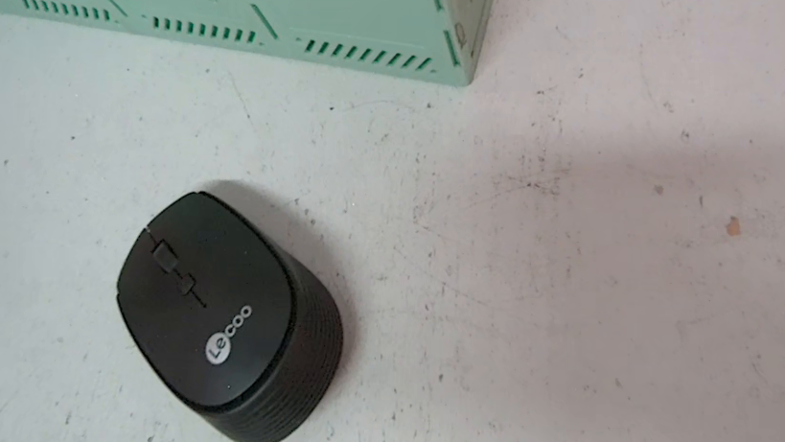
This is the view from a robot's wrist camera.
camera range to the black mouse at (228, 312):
22.1 centimeters.
